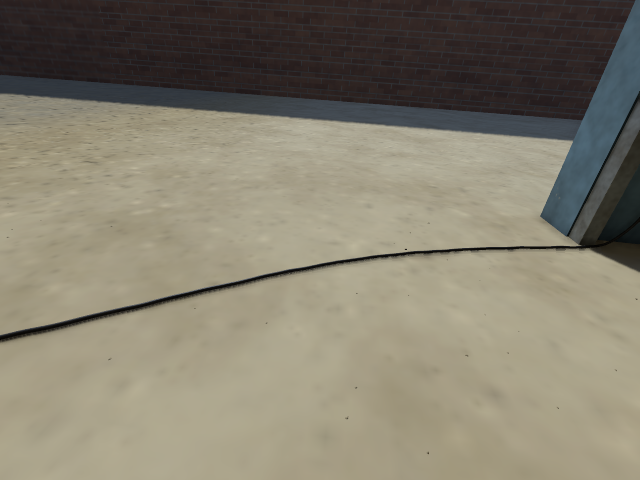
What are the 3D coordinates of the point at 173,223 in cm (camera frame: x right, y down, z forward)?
(-39.0, -4.4, 81.3)

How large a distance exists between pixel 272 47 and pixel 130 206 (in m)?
5.038

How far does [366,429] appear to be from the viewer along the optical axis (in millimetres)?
368

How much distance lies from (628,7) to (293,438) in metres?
6.702

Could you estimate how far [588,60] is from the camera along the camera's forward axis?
178.29 inches

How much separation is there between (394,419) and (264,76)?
5.703 meters

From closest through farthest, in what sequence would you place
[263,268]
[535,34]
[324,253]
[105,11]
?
[263,268] → [324,253] → [535,34] → [105,11]

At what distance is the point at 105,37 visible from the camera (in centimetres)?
514.6

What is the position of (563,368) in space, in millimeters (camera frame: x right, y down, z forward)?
(374, 197, 469)

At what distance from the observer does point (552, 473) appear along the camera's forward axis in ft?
1.112

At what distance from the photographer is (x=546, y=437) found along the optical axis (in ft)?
1.226

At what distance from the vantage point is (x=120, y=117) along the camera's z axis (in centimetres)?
227.2

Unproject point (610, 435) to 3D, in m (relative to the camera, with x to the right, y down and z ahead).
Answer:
(0.362, 0.244, 0.381)

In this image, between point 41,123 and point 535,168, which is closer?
point 535,168

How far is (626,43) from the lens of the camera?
76.6 centimetres

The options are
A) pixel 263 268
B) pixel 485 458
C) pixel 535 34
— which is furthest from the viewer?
pixel 535 34

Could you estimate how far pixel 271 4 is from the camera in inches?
183.61

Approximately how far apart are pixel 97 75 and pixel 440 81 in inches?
233.51

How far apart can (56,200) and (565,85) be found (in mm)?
6353

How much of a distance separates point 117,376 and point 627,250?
121.2 centimetres

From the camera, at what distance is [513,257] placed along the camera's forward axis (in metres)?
0.767

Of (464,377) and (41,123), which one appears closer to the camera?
(464,377)

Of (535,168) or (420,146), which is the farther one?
(420,146)
